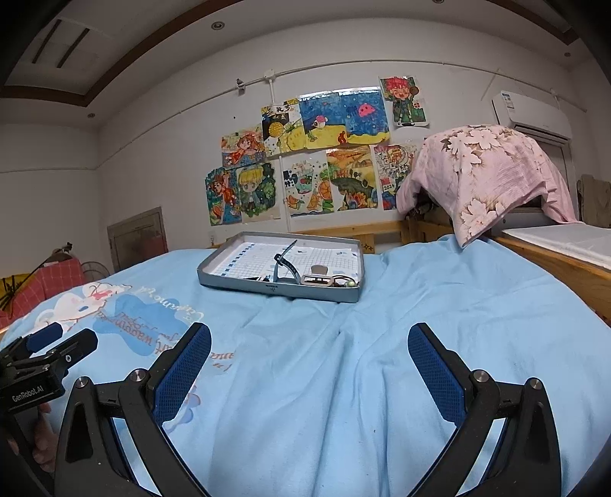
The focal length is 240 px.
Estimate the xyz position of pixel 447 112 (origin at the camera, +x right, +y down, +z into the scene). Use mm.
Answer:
(846, -882, 1028)

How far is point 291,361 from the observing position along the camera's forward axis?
25.0 cm

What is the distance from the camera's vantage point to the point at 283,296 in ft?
1.471

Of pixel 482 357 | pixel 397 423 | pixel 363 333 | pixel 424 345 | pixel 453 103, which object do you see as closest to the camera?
pixel 424 345

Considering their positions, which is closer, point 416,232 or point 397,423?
point 397,423

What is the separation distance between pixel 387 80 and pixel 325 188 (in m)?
0.812

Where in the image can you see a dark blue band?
(285, 260)

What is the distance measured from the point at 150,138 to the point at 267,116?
1077 mm

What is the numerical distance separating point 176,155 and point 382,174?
56.35 inches

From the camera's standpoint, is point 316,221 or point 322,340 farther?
point 316,221

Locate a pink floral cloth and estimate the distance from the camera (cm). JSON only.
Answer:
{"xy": [485, 176], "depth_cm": 42.7}

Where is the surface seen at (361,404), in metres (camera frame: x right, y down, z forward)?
(0.046, 0.124, 0.168)

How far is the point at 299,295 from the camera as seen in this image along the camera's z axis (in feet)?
1.439

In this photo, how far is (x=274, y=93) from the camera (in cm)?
121.0

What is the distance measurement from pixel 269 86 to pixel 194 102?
0.604 metres

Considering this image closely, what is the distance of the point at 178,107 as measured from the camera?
4.391ft

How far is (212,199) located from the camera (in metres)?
1.437

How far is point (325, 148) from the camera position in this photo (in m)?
1.235

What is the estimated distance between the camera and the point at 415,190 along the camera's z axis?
0.835m
